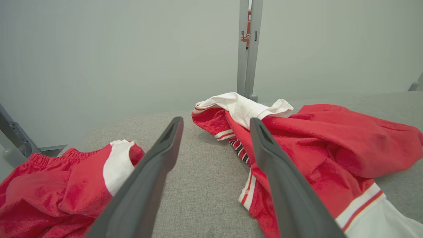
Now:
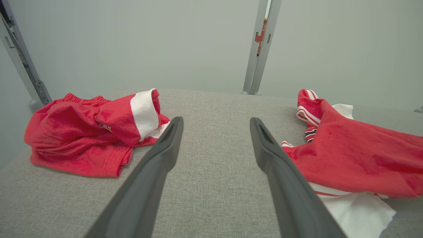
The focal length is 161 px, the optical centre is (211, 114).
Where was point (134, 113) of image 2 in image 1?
[110, 188]
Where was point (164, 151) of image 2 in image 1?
on the gripper
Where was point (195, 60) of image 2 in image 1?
[180, 71]
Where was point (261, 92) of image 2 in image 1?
[256, 92]
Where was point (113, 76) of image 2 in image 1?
[92, 103]
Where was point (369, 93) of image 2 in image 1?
[367, 75]
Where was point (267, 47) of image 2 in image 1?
[255, 44]
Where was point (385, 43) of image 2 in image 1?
[377, 21]
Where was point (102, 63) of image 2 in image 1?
[78, 92]
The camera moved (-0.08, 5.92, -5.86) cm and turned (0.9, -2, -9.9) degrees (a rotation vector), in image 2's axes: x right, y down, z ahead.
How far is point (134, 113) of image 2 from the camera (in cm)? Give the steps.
Match in image 1: (110, 188)
Lens distortion: small
Without the rotation = (110, 188) rotated by (-0.9, 2, 9.9) degrees = (106, 172)
Parallax in y = 172 - 113 = 59 px
Pixels from centre = 172 - 114 = 58 px
Depth = (focal length × move down - pixels from centre × move ahead) / parallax = (161 × 5.92 - 58 × (-5.86)) / 59 = (953.12 - (-339.88)) / 59 = 1293 / 59 = 21.9 cm
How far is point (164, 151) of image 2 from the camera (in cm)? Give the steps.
Match in image 1: it moves with the camera, so can't triangulate
Depth by eye ≈ 7.8 cm
